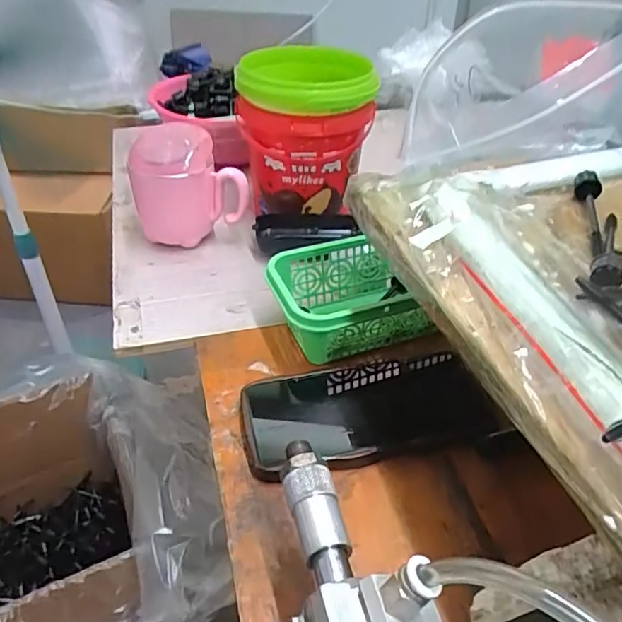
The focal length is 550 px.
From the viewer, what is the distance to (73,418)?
2.553ft

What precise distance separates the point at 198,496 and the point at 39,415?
12.97 inches

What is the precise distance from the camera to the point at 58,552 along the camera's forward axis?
2.584ft

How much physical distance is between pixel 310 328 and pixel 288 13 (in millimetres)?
1120

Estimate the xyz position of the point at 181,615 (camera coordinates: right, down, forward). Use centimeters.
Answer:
(-12.9, 30.3, 54.7)

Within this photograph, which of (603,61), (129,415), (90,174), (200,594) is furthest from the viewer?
(90,174)

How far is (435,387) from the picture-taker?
0.44 meters

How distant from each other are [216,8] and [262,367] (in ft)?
3.63

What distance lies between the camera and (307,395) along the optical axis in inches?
16.88

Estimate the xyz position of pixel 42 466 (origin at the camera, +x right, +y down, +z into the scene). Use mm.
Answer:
(-396, 230, 814)

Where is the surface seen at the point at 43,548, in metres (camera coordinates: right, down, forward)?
(-0.381, 0.339, 0.785)

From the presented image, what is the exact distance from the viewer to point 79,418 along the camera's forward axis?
0.78 metres

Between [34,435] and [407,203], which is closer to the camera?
[407,203]

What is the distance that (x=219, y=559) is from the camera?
57.9 cm

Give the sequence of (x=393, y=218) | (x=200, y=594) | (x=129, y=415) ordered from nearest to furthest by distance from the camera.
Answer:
(x=393, y=218), (x=200, y=594), (x=129, y=415)

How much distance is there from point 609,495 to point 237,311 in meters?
0.35

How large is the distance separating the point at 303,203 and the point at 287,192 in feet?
0.07

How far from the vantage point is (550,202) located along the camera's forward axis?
34.4cm

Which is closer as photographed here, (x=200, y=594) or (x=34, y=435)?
(x=200, y=594)

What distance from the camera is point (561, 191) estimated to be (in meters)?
0.35

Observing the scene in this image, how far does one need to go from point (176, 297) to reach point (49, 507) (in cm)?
56.6

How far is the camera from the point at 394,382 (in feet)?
1.47

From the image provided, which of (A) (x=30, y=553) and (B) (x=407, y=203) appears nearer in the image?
(B) (x=407, y=203)
